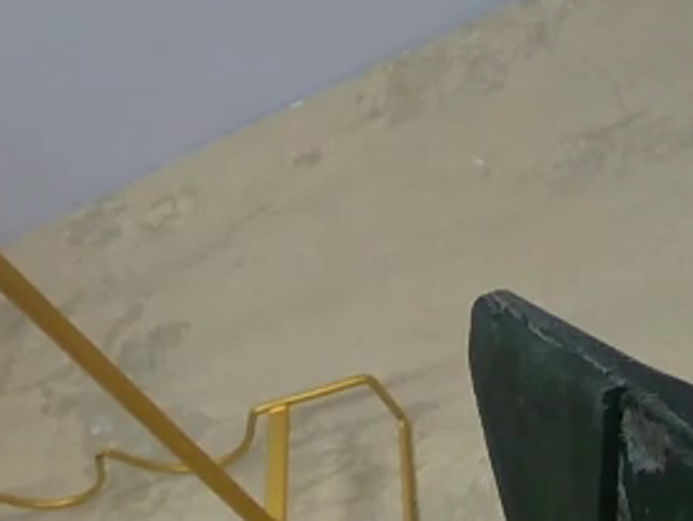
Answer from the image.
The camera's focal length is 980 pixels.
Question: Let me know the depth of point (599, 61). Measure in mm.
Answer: Estimated at 634 millimeters.

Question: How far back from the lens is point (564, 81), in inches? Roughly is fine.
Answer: Maybe 25 inches.

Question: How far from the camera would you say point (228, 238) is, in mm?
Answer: 696 millimeters, roughly.

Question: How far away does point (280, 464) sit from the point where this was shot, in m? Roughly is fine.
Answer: Depth: 0.50 meters.

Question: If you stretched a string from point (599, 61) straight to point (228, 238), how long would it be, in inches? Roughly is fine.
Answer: They're about 11 inches apart.

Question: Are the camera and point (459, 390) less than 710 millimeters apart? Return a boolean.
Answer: True

